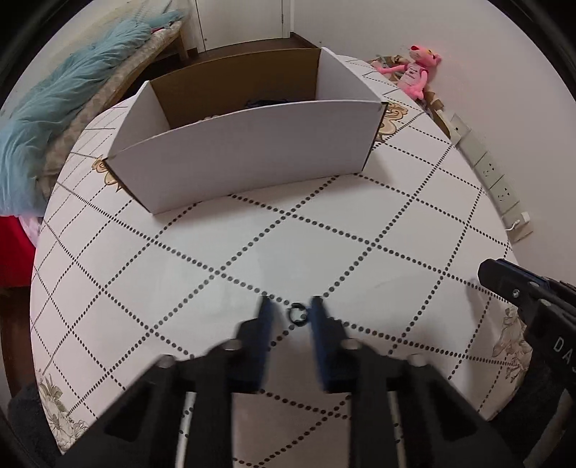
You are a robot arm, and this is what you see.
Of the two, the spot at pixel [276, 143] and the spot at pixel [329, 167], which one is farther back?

the spot at pixel [329, 167]

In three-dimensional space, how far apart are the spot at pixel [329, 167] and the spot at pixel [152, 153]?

approximately 4.8 inches

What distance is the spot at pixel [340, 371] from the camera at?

approximately 2.7 inches

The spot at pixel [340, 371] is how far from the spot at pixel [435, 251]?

approximately 5.0 inches

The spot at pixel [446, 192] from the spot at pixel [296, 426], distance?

approximately 8.8 inches

